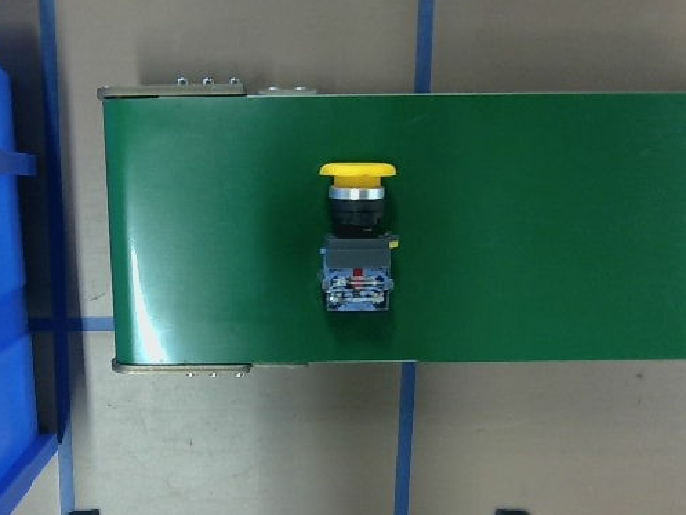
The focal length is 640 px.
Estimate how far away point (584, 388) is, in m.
0.445
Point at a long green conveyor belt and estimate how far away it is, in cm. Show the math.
Position in the image: (540, 207)
Opposite edges: (397, 95), (399, 359)
Apparent size = √((399 - 397)² + (359 - 95)²) = 264 px
Real size ≈ 14.7 cm
Depth = focal length × real size / apparent size = 640 × 14.7 / 264 = 35.6 cm
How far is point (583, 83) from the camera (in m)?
0.411
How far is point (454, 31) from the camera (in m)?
0.407
